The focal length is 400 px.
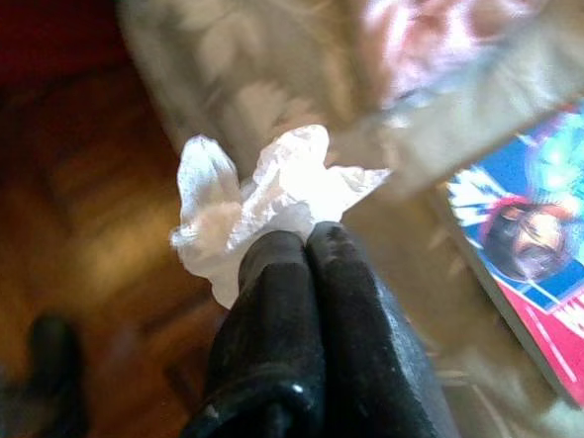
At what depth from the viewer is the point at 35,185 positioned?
0.822m

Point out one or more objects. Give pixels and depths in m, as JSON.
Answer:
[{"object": "crumpled white tissue", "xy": [261, 198], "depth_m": 0.104}, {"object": "colourful magazine", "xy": [554, 274], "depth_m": 0.224}]

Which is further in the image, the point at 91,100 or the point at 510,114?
the point at 91,100

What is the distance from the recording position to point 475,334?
239mm

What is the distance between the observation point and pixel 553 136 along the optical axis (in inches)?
9.25

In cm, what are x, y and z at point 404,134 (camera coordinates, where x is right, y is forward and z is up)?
(6.6, 23.7, 5.0)

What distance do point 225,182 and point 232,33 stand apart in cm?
17.6

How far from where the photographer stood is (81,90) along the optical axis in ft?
2.767

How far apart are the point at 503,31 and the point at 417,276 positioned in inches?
6.04

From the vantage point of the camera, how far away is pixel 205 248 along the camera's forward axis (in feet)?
0.359

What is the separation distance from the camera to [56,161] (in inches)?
32.65

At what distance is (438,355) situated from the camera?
250mm

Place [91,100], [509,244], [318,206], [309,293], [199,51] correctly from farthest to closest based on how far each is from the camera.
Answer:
[91,100] > [199,51] > [509,244] > [318,206] > [309,293]

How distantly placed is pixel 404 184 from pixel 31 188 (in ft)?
2.778

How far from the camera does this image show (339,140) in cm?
24.7

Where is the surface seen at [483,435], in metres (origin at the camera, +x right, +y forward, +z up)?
(0.123, 0.257, -0.139)

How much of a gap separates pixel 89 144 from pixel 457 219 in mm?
817

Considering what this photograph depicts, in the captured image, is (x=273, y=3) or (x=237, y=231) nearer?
(x=237, y=231)
